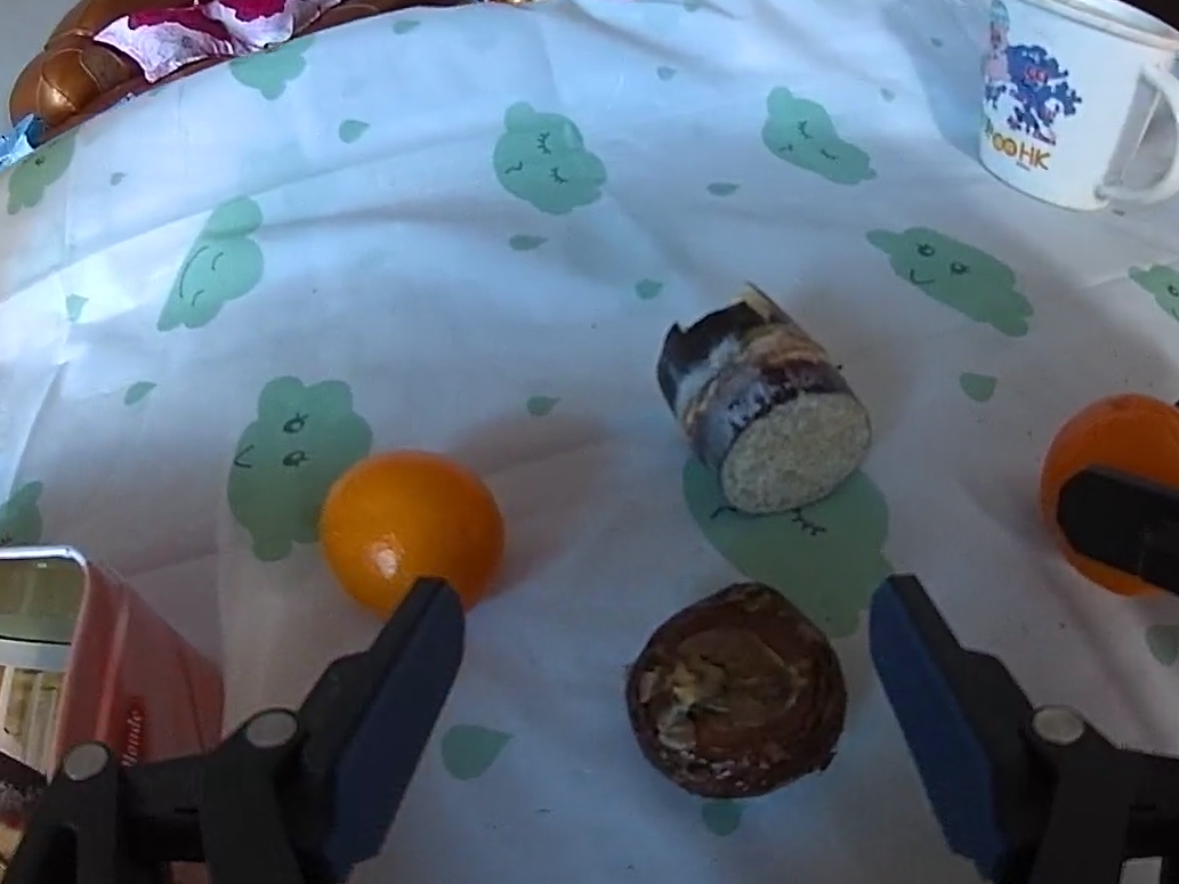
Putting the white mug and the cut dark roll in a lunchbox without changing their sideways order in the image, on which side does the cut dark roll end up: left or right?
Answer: Left
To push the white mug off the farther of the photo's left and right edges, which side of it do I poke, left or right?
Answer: Right
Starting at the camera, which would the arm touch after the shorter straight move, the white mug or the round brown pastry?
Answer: The round brown pastry
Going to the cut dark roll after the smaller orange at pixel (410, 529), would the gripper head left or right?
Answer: Right
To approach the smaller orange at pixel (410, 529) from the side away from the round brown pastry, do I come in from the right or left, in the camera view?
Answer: Left
